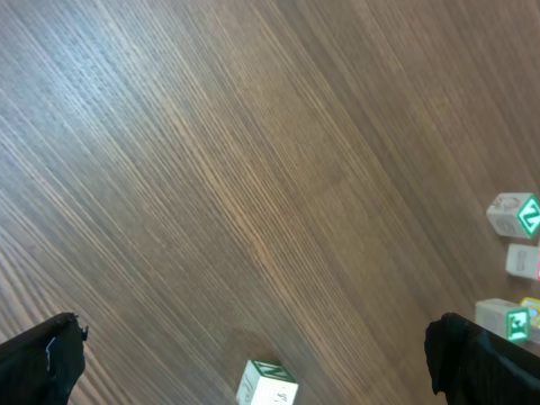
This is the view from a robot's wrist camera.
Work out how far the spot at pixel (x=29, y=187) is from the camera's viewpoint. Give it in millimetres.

217 millimetres

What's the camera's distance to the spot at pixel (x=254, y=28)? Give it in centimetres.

26.6 centimetres

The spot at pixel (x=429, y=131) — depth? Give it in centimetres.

32.1 centimetres

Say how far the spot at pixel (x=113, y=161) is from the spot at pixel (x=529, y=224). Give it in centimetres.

34.5 centimetres

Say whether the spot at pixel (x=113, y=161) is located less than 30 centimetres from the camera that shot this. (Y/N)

Y

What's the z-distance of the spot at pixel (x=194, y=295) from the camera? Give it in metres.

0.253 metres

